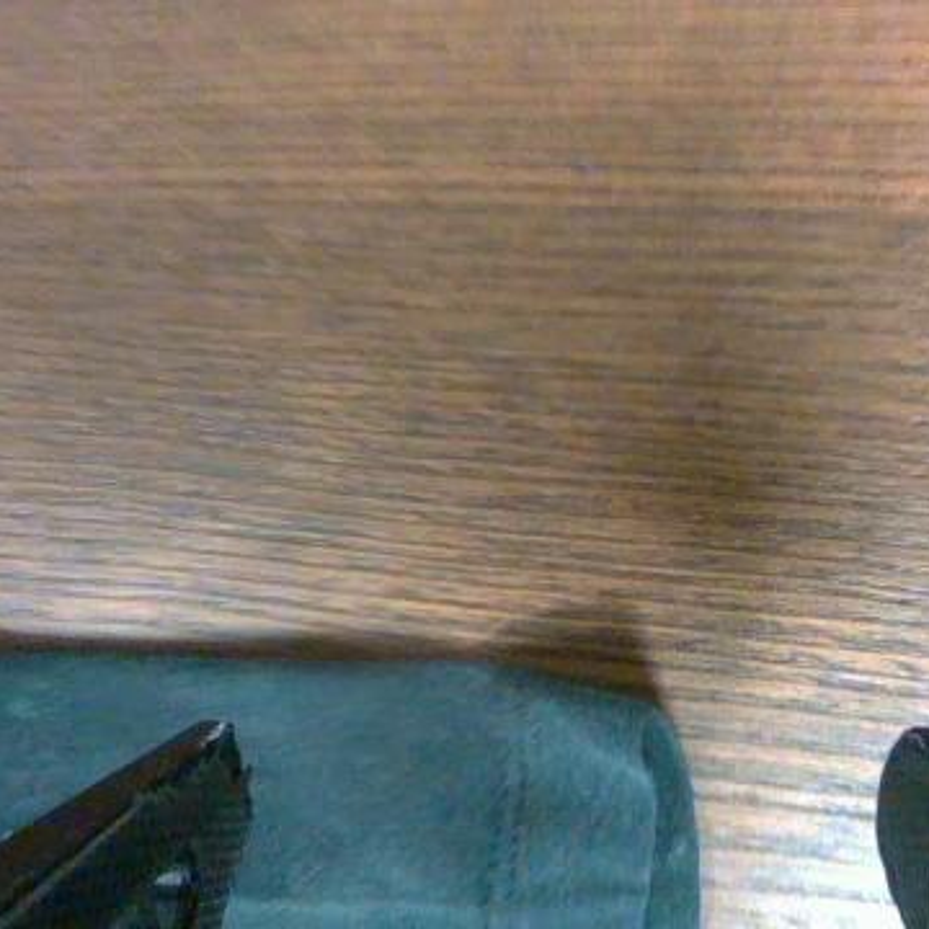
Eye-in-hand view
The grey garment at (470, 788) lies ahead of the gripper tips, along the gripper axis, by 24 mm.
To face the grey garment at (470, 788) head-on, the hand should translate 14 mm left and 28 mm down.
